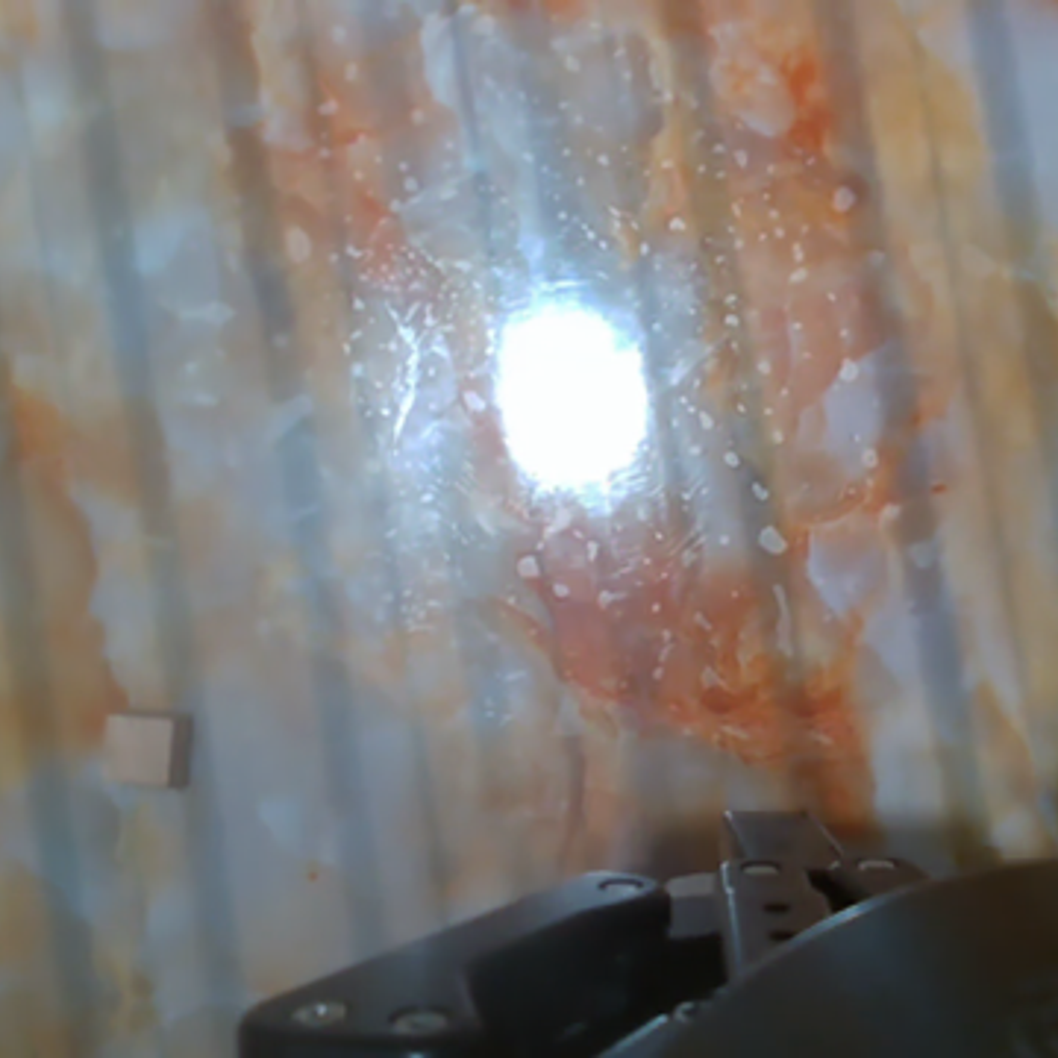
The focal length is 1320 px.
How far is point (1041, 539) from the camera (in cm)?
39.7
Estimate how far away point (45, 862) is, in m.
0.406
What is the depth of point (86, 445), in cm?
41.0
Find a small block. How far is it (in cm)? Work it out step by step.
Position in the image: (148, 736)
Edges: (107, 750), (186, 750)
Apparent size = 186 - 107 = 79 px
True size ≈ 2.4 cm
Depth = focal length * true size / apparent size = 1320 * 2.4 / 79 = 40.1 cm
